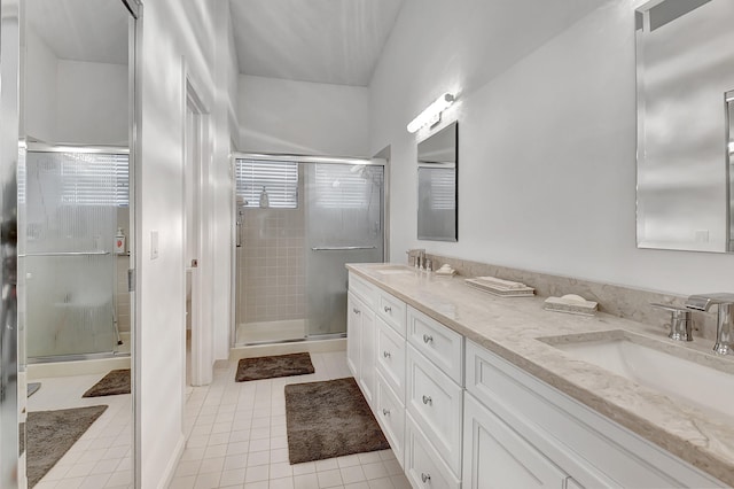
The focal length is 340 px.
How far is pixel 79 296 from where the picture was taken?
909 mm

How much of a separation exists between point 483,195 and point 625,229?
81cm

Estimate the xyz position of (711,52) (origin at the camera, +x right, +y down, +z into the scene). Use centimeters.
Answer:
(87, -48, 86)

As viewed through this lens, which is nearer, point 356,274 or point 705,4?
point 705,4

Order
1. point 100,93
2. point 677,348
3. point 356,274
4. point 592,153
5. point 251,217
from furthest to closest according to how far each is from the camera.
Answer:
point 251,217 > point 356,274 > point 592,153 > point 100,93 > point 677,348

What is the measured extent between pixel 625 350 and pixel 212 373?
2806 mm

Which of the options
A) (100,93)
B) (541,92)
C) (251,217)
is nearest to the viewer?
(100,93)

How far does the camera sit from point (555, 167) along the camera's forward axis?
135 cm

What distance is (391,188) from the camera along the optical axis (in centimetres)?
331

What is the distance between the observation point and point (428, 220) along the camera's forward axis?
2490 millimetres

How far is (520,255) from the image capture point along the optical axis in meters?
1.56

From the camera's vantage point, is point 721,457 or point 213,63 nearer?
point 721,457

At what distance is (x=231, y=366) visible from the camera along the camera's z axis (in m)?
3.01

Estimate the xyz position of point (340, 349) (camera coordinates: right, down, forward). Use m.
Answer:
(-0.27, 1.06, 3.43)

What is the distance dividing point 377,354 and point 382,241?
1761 mm

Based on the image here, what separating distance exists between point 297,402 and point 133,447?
1.24 metres

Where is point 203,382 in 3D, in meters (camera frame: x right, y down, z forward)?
(-1.26, 1.06, 2.62)

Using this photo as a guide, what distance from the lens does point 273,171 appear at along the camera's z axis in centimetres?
348

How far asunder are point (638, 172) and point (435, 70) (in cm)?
169

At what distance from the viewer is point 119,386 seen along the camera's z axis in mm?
1134

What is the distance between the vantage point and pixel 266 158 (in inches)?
133

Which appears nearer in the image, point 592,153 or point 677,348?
point 677,348

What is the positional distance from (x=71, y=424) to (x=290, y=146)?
343 cm
